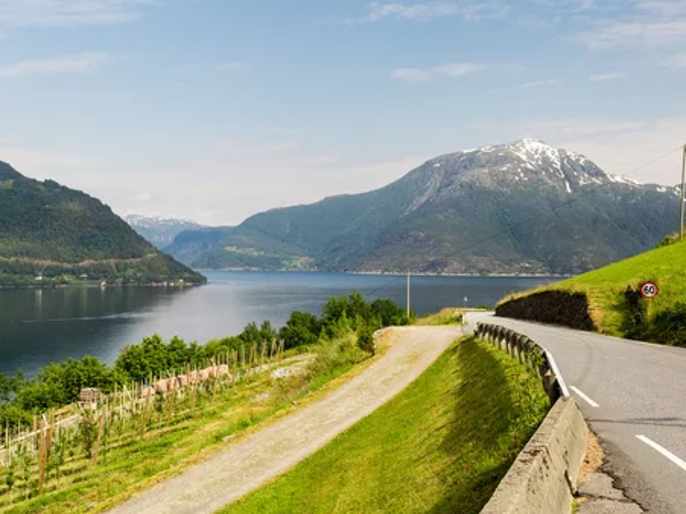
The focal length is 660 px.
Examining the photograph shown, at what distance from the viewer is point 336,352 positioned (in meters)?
56.3

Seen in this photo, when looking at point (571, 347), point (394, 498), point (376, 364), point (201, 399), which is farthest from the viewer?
point (201, 399)

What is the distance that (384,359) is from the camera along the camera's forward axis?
167ft

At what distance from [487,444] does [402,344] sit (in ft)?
138

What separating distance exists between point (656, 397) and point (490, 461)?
6.53 m

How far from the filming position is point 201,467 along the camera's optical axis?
30478mm

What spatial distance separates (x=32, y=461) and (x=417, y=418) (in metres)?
30.0

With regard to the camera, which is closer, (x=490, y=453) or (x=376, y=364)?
(x=490, y=453)

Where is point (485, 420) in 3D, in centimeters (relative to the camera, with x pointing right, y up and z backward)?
(372, -426, -1719)

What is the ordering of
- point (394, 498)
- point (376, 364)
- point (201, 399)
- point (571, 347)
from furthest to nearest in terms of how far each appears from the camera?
1. point (201, 399)
2. point (376, 364)
3. point (571, 347)
4. point (394, 498)

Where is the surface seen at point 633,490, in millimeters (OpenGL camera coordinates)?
(4164, -3350, -9456)

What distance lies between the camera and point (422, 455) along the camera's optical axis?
19193 millimetres

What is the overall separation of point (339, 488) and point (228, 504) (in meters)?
5.56

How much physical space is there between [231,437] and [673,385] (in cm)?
2317

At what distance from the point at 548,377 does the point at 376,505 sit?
591 cm

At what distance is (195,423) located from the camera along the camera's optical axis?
46.8 metres

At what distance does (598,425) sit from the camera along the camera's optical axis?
14.0 metres

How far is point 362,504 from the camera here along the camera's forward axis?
60.4 ft

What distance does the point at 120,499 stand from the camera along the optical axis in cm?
2799

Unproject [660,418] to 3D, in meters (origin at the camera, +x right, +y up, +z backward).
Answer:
(6.86, -3.50, -14.24)

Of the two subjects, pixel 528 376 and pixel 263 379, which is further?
pixel 263 379

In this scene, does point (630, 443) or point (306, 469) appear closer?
point (630, 443)

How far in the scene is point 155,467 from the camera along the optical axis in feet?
114
